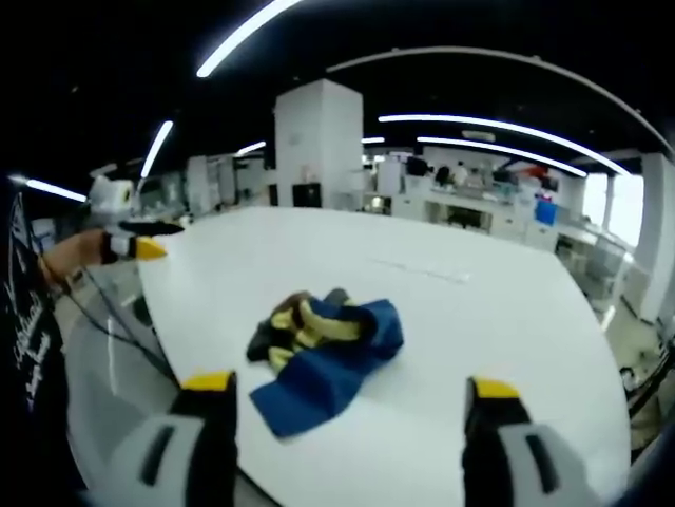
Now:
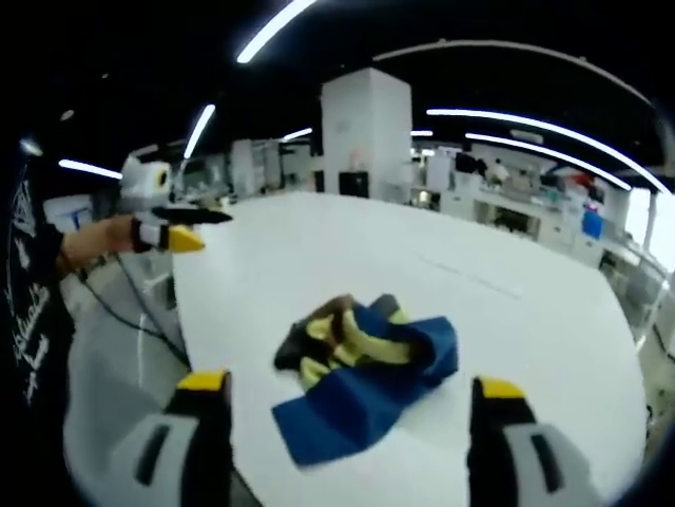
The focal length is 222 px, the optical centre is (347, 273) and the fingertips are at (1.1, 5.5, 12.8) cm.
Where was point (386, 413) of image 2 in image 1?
[348, 385]
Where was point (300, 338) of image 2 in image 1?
[266, 332]
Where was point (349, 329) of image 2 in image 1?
[306, 316]
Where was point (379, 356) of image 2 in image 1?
[334, 335]
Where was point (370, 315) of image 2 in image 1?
[324, 304]
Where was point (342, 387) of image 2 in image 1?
[307, 366]
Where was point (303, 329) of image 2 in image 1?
[268, 323]
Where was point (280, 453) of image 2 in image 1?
[261, 430]
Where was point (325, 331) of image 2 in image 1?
[287, 321]
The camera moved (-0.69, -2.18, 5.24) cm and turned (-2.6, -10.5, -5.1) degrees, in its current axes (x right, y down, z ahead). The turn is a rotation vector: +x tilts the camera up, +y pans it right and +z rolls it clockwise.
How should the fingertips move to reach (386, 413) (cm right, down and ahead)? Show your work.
In image 1: (348, 385)
Lens distortion: too large to triangulate
Depth ≈ 19.6 cm
Right of the camera ≈ 4.1 cm
Down from the camera ≈ 14.6 cm
Offset = (right, down, depth) - fingertips = (4.1, 14.6, 19.6) - (1.1, 5.5, 12.8) = (3.0, 9.1, 6.8) cm
Between the fingers? no
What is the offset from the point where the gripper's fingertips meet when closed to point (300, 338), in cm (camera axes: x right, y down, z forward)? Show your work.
In image 1: (266, 332)
Lens distortion: small
Without the rotation = (266, 332) rotated by (2.6, 10.5, 5.1) degrees = (306, 314)
Parallax in y = 314 - 338 = -24 px
Pixels from centre = 314 - 273 = 41 px
Depth = (focal length · move down - pixels from centre · move ahead) / parallax = (222 · (-2.18) - 41 · 5.24) / (-24) = (-483.96 - 214.84) / (-24) = -698.8 / (-24) = 29.1 cm
Right of the camera ≈ -6.5 cm
Down from the camera ≈ 8.9 cm
Offset = (right, down, depth) - fingertips = (-6.5, 8.9, 29.1) - (1.1, 5.5, 12.8) = (-7.6, 3.4, 16.3) cm
Between the fingers? no
